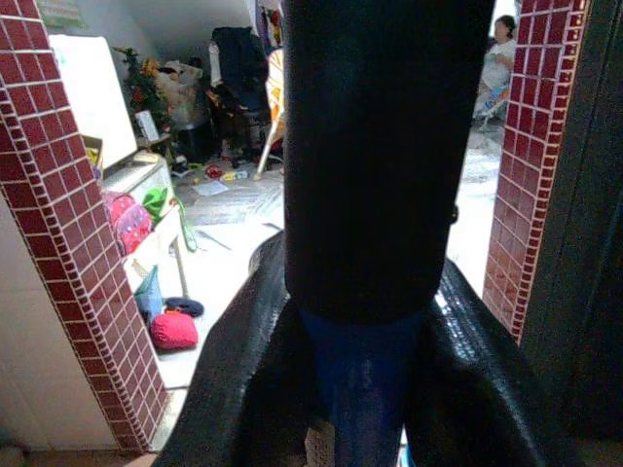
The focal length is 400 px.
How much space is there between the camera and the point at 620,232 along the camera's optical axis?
690 mm

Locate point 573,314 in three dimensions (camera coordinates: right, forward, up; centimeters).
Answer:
(51.9, 77.4, -17.0)

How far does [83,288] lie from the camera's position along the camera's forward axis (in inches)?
30.18

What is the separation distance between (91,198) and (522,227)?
86.0 cm

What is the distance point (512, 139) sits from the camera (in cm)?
76.4

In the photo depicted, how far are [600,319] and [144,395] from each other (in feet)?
3.366

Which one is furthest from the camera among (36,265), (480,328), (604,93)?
(36,265)

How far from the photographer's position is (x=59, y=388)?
89.3 centimetres

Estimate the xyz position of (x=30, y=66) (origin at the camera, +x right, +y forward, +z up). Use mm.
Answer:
(-471, 665, 273)

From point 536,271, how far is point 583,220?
121 mm

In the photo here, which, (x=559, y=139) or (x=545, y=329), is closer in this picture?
(x=559, y=139)

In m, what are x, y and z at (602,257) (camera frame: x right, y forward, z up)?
(0.530, 0.714, -0.052)

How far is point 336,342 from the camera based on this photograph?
0.200 feet

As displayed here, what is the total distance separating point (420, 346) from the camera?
0.064m

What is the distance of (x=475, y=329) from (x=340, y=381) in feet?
0.075

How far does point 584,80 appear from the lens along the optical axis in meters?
0.589

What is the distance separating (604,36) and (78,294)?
0.978 m

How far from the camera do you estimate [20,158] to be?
0.642 meters

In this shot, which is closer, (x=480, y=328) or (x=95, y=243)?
(x=480, y=328)

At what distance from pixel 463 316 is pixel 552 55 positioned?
725mm

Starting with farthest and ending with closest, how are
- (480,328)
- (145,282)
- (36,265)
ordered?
(145,282), (36,265), (480,328)

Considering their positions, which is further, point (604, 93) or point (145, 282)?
point (145, 282)

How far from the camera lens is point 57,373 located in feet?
2.857
